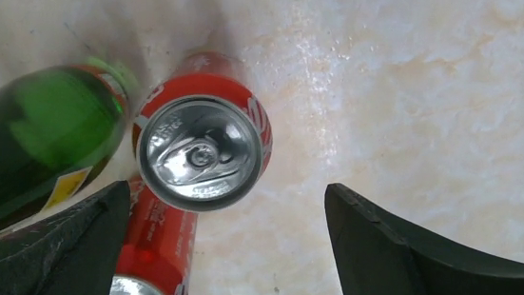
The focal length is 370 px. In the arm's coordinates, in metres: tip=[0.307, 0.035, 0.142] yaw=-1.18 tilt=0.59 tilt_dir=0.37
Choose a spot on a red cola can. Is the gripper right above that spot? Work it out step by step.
Red cola can: at (203, 140)
Spot straight below the gripper: (228, 173)
Offset right in the picture ≈ -0.011 m
Offset up in the picture ≈ 0.015 m
Picture right, in the arm's axes = (cos(yaw), sin(yaw)) = (cos(-1.18), sin(-1.18)) = (0.381, -0.925)
Picture up, in the arm's axes = (-sin(yaw), cos(yaw)) = (0.925, 0.381)
Move = offset right × picture right + offset up × picture up = -0.011 × (0.381, -0.925) + 0.015 × (0.925, 0.381) = (0.010, 0.016) m
Goal = tip + move = (0.307, 0.035) + (0.010, 0.016) = (0.317, 0.051) m
Distance to move = √(0.010² + 0.016²) = 0.019 m
Lined up (within 0.02 m)? 0.019 < 0.02, so yes
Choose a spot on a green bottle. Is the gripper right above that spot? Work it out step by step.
Green bottle: at (44, 135)
Spot straight below the gripper: (228, 173)
Offset right in the picture ≈ -0.082 m
Offset up in the picture ≈ 0.014 m
Picture right, in the arm's axes = (cos(yaw), sin(yaw)) = (cos(-1.18), sin(-1.18)) = (0.381, -0.925)
Picture up, in the arm's axes = (-sin(yaw), cos(yaw)) = (0.925, 0.381)
Move = offset right × picture right + offset up × picture up = -0.082 × (0.381, -0.925) + 0.014 × (0.925, 0.381) = (-0.018, 0.081) m
Goal = tip + move = (0.307, 0.035) + (-0.018, 0.081) = (0.289, 0.116) m
Distance to move = √((-0.018)² + 0.081²) = 0.083 m
Lined up (within 0.02 m)? 0.083 ≥ 0.02, so no
